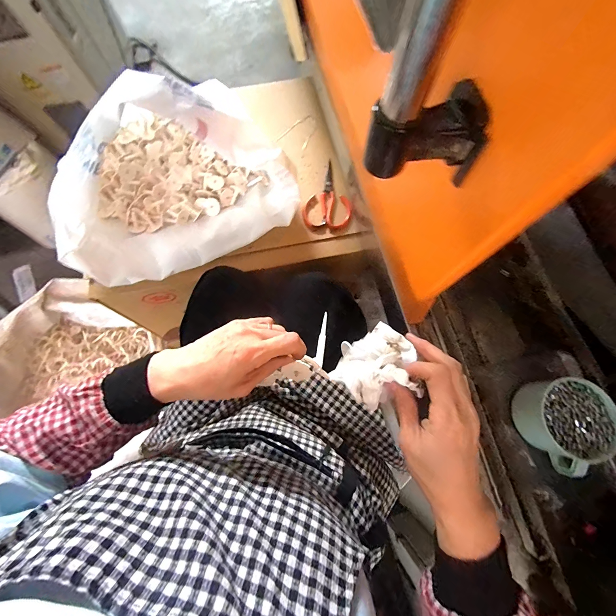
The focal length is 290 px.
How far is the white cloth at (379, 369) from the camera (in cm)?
28.4
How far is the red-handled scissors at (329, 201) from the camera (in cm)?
66.3
